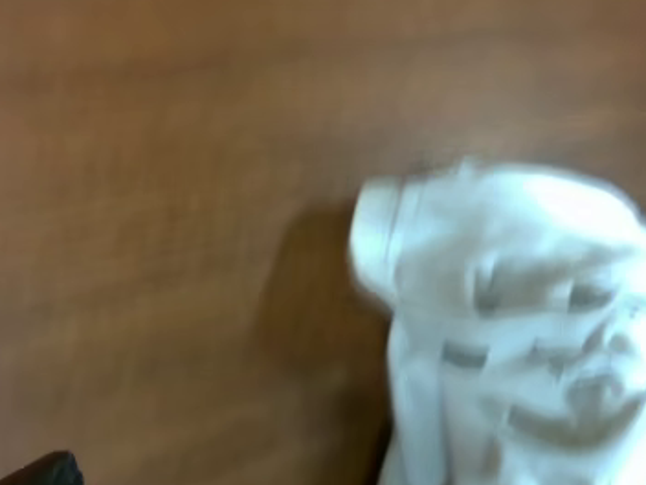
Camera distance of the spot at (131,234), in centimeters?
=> about 19.6cm
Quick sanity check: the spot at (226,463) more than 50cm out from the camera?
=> no
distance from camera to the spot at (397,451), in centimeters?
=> about 21.0cm
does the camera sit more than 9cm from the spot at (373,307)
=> yes
